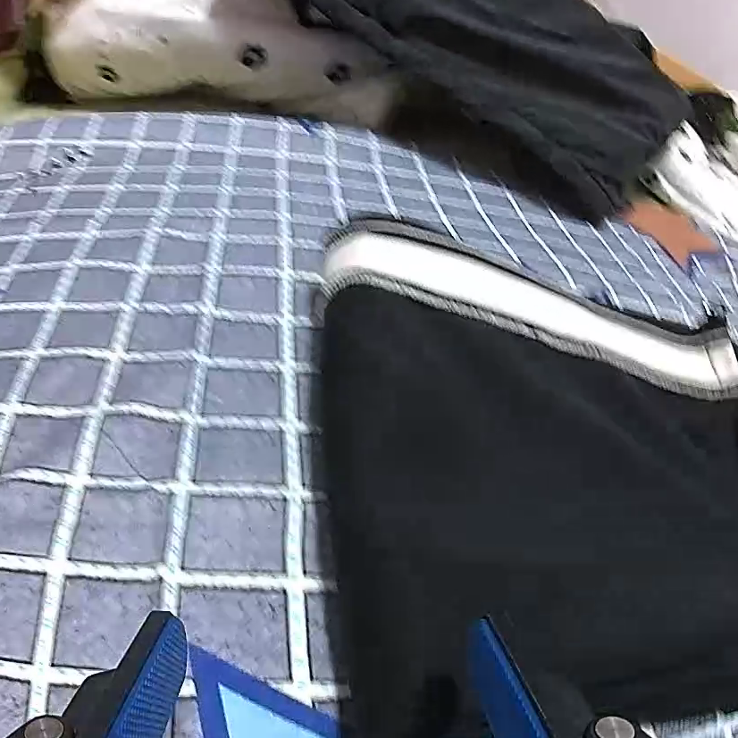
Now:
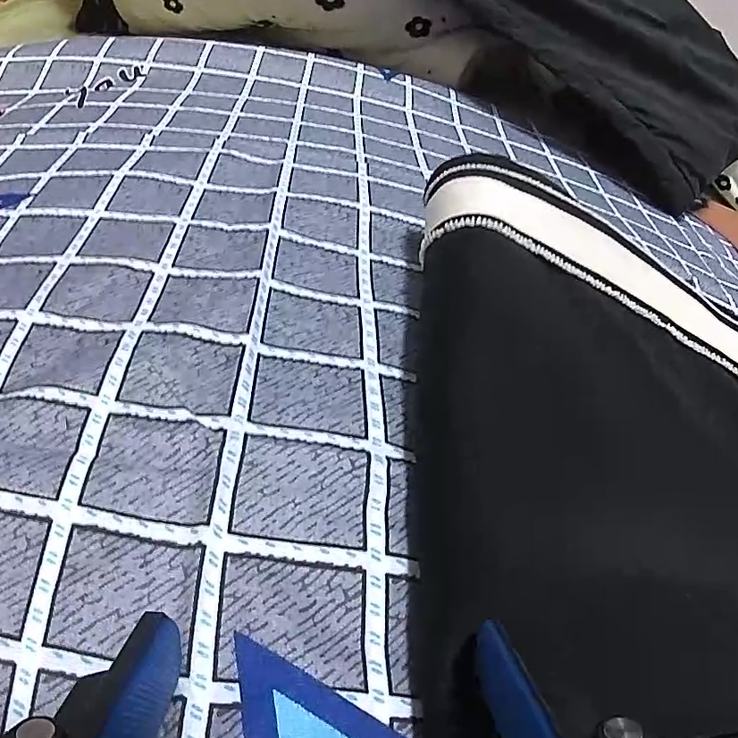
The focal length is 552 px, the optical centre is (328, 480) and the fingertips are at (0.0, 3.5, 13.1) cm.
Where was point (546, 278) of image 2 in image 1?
[418, 316]
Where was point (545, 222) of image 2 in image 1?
[421, 266]
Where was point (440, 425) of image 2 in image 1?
[341, 466]
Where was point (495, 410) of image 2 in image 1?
[383, 452]
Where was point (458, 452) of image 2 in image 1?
[353, 490]
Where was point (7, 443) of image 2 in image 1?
[7, 517]
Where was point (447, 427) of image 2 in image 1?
[348, 467]
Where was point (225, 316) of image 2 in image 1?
[168, 394]
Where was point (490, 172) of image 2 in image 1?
[370, 231]
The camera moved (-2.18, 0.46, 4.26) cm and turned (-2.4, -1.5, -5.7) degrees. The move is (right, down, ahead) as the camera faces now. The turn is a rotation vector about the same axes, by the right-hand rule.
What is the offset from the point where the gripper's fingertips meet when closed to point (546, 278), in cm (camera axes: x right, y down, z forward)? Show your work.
Same point in image 1: (418, 316)
Lens distortion: too large to triangulate
Depth by eye ≈ 18.9 cm
Right of the camera ≈ 8.3 cm
Down from the camera ≈ -7.7 cm
Offset = (right, down, depth) - fingertips = (8.3, -7.7, 18.9) - (0.0, 3.5, 13.1) = (8.3, -11.2, 5.8) cm
Between the fingers? no
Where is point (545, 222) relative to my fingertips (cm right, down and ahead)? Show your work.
Same point in image 1: (421, 266)
Lens distortion: too large to triangulate
Depth by eye ≈ 20.0 cm
Right of the camera ≈ 9.1 cm
Down from the camera ≈ -10.8 cm
Offset = (right, down, depth) - fingertips = (9.1, -10.8, 20.0) - (0.0, 3.5, 13.1) = (9.1, -14.3, 6.9) cm
Between the fingers? no
